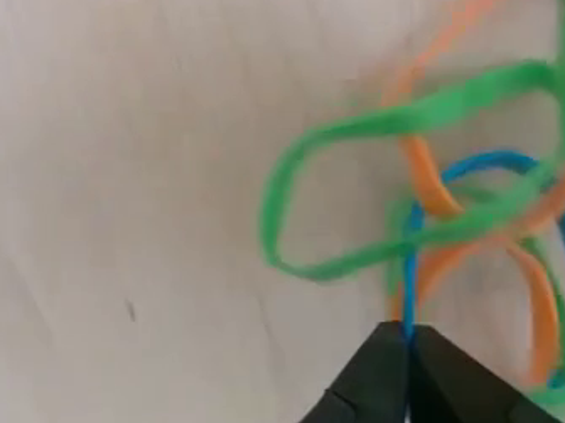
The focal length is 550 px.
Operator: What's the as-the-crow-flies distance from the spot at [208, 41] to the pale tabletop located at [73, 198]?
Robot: approximately 42 millimeters
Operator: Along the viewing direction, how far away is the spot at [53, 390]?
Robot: approximately 131 millimeters
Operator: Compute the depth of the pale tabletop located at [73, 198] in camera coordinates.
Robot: approximately 118 millimeters
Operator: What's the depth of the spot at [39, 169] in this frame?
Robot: approximately 116 millimeters
